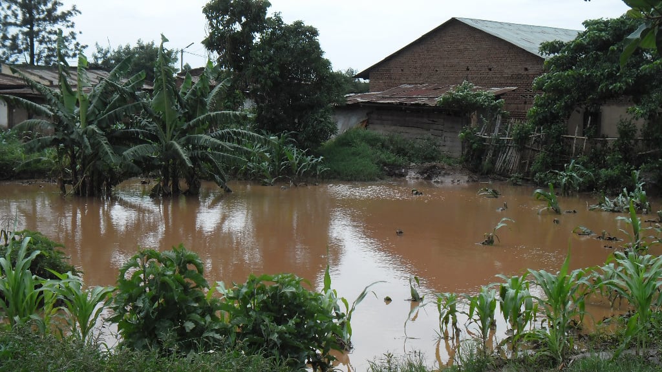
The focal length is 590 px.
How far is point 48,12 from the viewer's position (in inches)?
1314

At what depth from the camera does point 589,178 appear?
1448 centimetres

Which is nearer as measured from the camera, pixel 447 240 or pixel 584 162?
pixel 447 240

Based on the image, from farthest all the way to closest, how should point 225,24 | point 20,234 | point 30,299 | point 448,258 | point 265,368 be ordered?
point 225,24, point 448,258, point 20,234, point 30,299, point 265,368

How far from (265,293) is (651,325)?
3.22 meters

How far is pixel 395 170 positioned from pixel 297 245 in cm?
955

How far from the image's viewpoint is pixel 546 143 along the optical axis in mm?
16156

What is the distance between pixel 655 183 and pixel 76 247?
12693 mm

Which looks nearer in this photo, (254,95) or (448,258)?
(448,258)

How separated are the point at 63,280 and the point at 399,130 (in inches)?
657

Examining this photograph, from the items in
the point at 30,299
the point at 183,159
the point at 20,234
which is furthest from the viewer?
the point at 183,159

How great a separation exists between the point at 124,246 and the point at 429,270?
4617mm

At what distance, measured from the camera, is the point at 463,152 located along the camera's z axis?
1869 centimetres

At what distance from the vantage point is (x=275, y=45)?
17953 mm

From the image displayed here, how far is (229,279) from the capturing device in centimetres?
717

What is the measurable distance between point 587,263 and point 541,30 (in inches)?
809

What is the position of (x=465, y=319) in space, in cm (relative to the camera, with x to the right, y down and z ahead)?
(135, 134, 588)

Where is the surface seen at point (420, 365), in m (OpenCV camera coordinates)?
(0.65, 1.31, 4.28)

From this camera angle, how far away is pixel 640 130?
14586mm

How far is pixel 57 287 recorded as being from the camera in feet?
16.9

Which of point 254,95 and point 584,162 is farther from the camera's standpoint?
point 254,95

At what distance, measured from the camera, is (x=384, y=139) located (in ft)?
64.5

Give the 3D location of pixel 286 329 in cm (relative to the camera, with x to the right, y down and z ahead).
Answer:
(-32, 104, 423)
